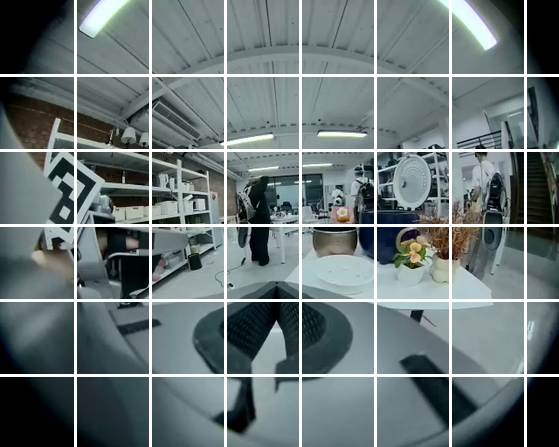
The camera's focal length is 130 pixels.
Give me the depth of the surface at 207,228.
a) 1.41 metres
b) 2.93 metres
b)
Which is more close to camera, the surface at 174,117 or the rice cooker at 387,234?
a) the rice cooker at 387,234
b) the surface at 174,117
a)
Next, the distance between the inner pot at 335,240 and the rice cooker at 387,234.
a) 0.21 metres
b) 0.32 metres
a)
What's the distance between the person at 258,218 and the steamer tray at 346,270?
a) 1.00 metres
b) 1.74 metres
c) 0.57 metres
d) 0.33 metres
b)
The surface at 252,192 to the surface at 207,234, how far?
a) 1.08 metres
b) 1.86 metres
b)
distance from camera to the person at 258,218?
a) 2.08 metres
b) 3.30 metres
a)
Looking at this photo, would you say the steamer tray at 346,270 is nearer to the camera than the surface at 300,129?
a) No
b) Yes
b)
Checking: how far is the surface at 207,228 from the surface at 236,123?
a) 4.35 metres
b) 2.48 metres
b)
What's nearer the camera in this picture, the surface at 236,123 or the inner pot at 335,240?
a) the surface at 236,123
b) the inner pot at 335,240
b)
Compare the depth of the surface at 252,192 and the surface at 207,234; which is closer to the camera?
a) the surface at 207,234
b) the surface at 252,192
b)
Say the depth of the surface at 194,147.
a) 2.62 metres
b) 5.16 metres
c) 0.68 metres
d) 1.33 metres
a)
